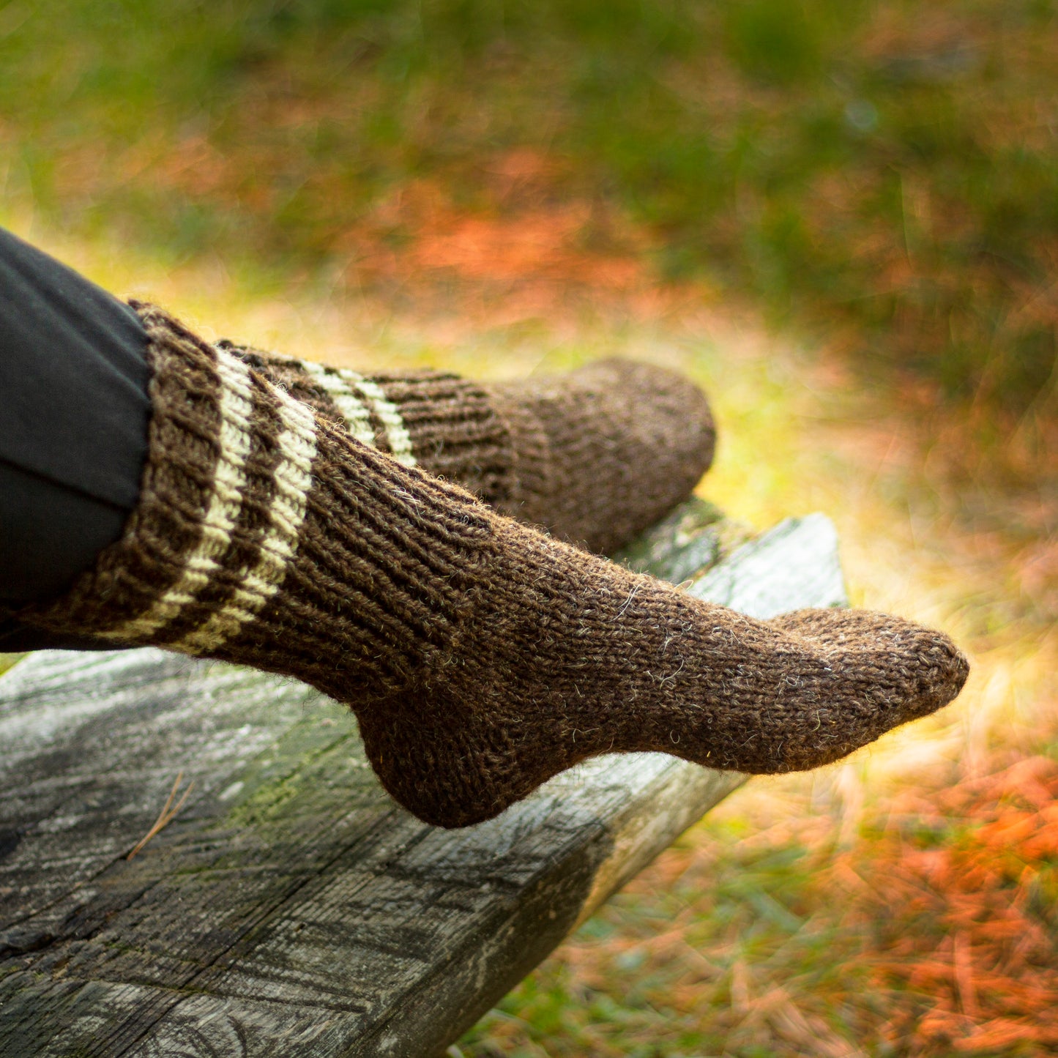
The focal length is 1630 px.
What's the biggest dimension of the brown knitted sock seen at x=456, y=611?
14.0 in.
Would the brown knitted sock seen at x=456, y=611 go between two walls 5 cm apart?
No.
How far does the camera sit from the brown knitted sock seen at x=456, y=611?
27.0 in.
